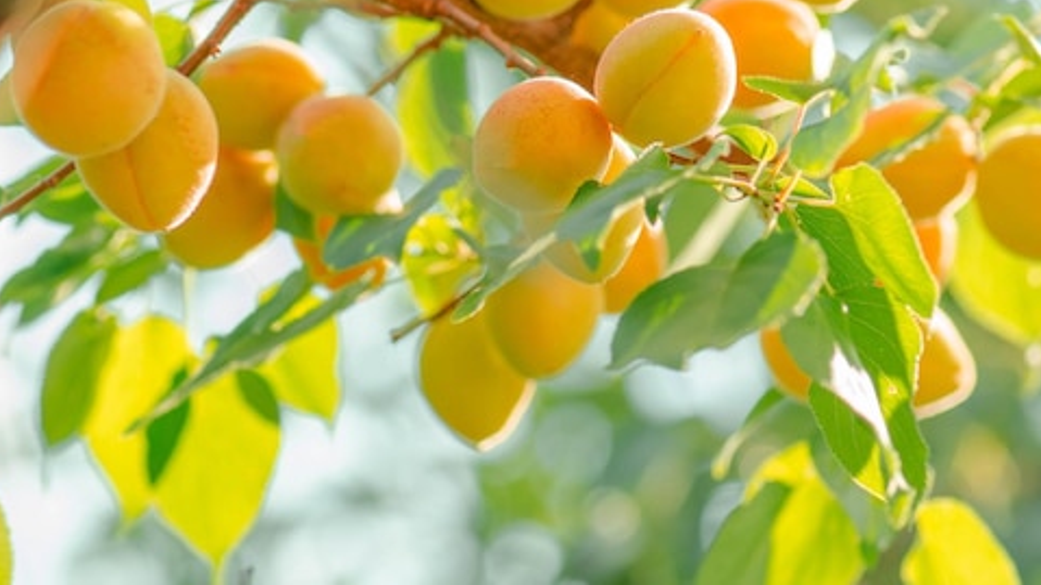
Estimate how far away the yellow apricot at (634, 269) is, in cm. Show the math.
Endpoints: (663, 226), (607, 312)
True size ≈ 3.4 cm
Apparent size = √((663 - 607)² + (312 - 226)²) = 103 px
Focal length ≈ 5130 px
Distance from the camera = focal length · true size / apparent size = 5130 · 3.4 / 103 = 169.3 cm
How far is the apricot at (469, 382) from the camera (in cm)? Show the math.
Endpoints: (430, 327), (512, 432)
True size ≈ 4.4 cm
Apparent size = √((512 - 430)² + (432 - 327)²) = 133 px
Distance from the camera = focal length · true size / apparent size = 5130 · 4.4 / 133 = 169.7 cm
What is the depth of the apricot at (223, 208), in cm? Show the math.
Endpoints: (271, 152), (195, 269)
True size ≈ 4.6 cm
Apparent size = √((271 - 195)² + (269 - 152)²) = 140 px
Distance from the camera = focal length · true size / apparent size = 5130 · 4.6 / 140 = 168.6 cm
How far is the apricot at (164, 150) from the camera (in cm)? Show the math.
Endpoints: (104, 208), (209, 103)
True size ≈ 4.6 cm
Apparent size = √((209 - 104)² + (208 - 103)²) = 148 px
Distance from the camera = focal length · true size / apparent size = 5130 · 4.6 / 148 = 159.4 cm
